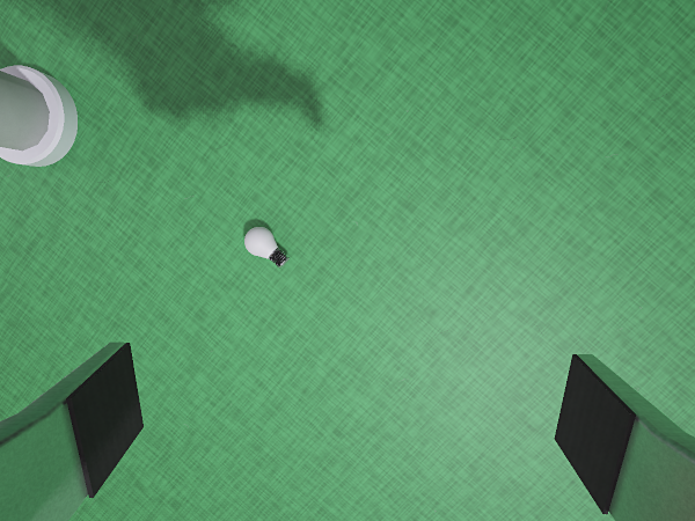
The estimated distance from point [138, 200] to the bulb at [264, 246] is 0.141m.
In camera coordinates, the bulb at [264, 246] has a depth of 0.363m.
Looking through the camera, point [655, 272] is about 0.356m away.
